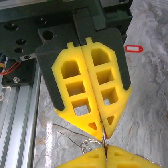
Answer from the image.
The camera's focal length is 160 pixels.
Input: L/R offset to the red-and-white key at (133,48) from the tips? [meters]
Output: Best guess: 0.079 m to the right.
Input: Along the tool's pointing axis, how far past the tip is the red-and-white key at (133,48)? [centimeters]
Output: Still 35.6 cm.
